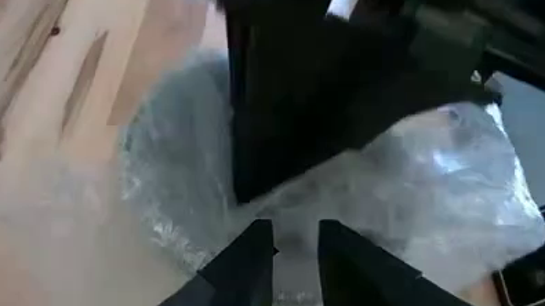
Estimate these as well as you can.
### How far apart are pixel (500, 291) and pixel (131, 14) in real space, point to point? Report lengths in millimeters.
288mm

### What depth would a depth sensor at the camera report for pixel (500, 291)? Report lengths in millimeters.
243mm

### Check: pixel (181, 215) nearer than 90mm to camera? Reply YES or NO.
NO

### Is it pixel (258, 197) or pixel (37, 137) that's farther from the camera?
pixel (37, 137)

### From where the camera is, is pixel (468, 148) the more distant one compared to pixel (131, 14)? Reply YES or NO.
NO

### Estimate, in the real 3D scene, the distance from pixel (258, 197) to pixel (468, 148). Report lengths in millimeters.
82mm

